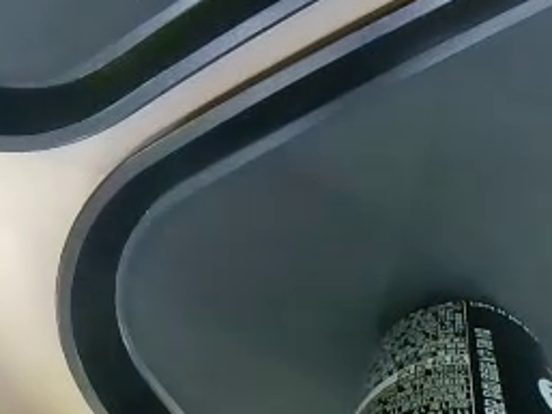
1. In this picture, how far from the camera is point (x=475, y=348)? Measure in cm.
Roughly 16 centimeters.
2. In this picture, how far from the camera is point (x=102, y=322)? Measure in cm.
Roughly 22 centimeters.
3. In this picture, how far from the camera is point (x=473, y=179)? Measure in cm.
Roughly 20 centimeters.
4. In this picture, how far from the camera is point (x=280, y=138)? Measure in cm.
Roughly 20 centimeters.
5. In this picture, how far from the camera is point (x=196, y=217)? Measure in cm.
Roughly 21 centimeters.
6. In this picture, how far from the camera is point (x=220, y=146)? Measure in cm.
Roughly 20 centimeters.
